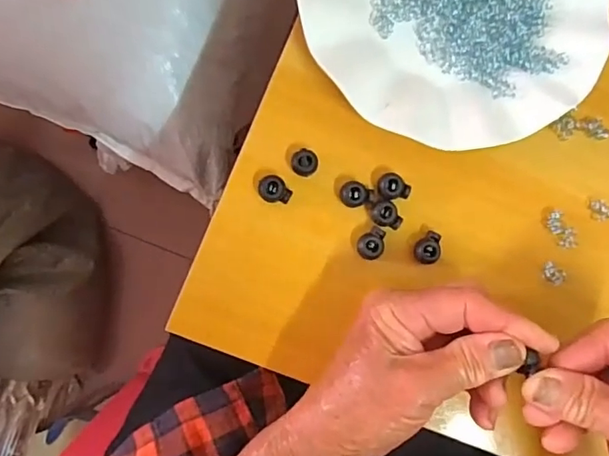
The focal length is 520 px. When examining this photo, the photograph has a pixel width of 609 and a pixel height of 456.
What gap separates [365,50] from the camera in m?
0.305

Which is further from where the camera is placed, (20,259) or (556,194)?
(20,259)

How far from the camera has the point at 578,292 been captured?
1.049 ft

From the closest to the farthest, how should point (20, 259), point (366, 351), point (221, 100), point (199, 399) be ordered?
point (366, 351), point (199, 399), point (221, 100), point (20, 259)

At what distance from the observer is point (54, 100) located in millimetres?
457

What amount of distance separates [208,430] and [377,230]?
0.188 metres

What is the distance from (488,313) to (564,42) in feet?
0.569

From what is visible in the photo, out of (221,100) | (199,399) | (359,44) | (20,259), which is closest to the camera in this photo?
(359,44)

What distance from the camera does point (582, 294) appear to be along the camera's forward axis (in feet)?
1.051

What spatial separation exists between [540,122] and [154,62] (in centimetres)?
29.7

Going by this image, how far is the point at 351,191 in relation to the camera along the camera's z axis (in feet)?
0.994

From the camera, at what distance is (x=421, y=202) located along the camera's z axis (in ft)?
1.034

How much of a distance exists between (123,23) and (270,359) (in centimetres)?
28.9

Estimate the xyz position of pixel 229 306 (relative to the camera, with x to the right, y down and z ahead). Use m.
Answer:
(-0.043, 0.046, 0.306)

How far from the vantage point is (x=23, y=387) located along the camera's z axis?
0.729 m

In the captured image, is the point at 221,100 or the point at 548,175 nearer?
the point at 548,175

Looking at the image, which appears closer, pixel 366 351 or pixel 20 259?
pixel 366 351

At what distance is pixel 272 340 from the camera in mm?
306

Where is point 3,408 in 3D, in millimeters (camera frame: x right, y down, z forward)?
(-404, 244, 721)

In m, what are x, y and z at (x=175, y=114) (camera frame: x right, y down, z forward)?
(-0.105, -0.093, 0.438)

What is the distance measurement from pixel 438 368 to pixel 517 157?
14.6 centimetres

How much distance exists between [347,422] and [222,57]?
32.5 cm

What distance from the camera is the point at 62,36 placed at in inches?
16.38
